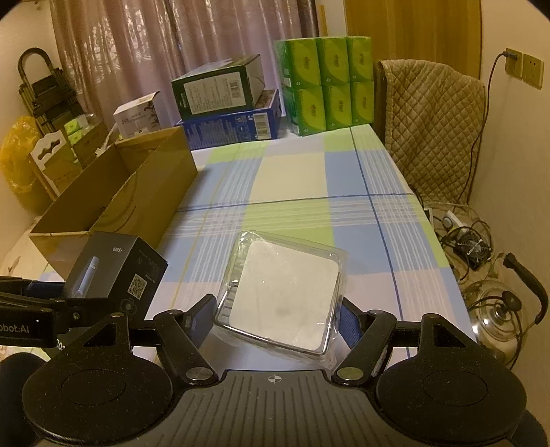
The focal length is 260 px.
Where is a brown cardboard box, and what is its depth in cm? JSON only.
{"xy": [132, 188], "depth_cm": 35.3}
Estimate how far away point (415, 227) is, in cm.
36.8
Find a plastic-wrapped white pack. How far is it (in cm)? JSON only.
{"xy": [281, 291], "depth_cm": 13.1}
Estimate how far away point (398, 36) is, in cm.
53.3
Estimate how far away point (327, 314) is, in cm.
12.6
